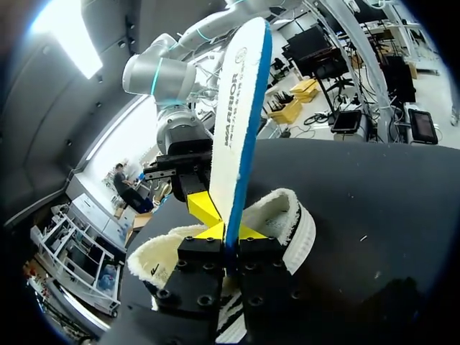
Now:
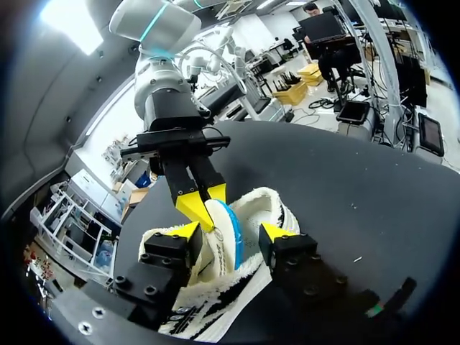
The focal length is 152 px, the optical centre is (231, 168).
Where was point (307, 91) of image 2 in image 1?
[301, 108]
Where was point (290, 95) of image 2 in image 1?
[285, 114]
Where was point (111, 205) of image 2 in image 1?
[113, 231]
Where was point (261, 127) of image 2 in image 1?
[263, 144]
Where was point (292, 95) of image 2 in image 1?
[286, 114]
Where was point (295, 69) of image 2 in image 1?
[287, 88]
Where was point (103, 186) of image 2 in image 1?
[104, 211]
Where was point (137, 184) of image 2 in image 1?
[138, 210]
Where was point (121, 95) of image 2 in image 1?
[121, 121]
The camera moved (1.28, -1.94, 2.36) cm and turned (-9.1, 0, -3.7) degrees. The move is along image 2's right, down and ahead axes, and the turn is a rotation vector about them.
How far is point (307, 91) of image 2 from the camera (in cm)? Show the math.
Same point in image 1: (301, 108)
Lens distortion: too large to triangulate
Estimated depth ≈ 190.7 cm
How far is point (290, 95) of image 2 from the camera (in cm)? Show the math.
Same point in image 1: (285, 114)
Lens distortion: too large to triangulate
Estimated depth ≈ 178.9 cm
